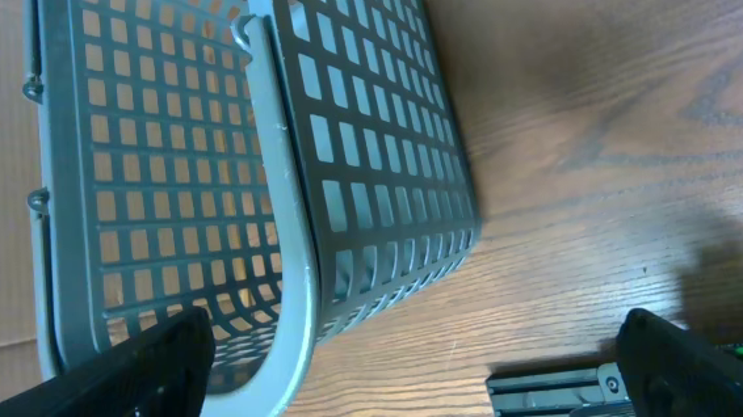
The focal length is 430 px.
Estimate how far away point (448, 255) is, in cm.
32.4
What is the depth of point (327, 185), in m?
0.187
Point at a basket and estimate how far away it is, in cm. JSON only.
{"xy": [193, 180], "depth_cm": 35.7}
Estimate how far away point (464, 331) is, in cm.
42.2
